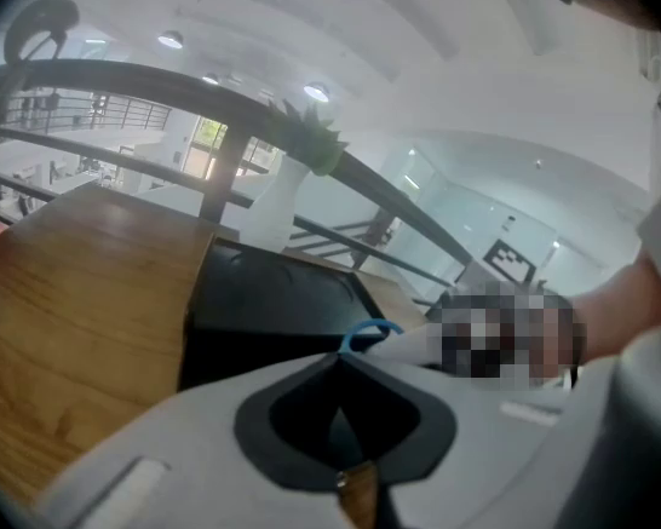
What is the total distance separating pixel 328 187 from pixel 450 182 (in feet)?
11.160

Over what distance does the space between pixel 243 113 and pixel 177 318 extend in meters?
0.432

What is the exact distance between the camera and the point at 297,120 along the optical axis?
0.248 m

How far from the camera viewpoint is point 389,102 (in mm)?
2855

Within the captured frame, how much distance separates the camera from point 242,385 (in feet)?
0.208

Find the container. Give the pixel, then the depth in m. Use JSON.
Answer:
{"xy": [262, 310], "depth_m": 0.176}

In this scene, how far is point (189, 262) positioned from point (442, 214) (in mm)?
4532

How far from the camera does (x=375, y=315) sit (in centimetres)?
27.3

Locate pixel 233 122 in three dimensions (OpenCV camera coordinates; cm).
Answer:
(-22.3, -32.4, 33.0)

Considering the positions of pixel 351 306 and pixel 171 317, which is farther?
pixel 351 306

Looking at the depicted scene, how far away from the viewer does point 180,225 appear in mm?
305

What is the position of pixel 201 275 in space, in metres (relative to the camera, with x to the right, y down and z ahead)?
(-0.126, 0.010, 0.159)

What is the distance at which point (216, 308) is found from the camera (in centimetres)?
14.7

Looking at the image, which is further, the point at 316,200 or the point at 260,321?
the point at 316,200

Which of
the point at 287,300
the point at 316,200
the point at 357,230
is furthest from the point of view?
the point at 357,230

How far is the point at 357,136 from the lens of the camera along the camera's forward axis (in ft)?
13.180

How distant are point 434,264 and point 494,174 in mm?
2271

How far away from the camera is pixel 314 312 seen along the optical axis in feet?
0.702
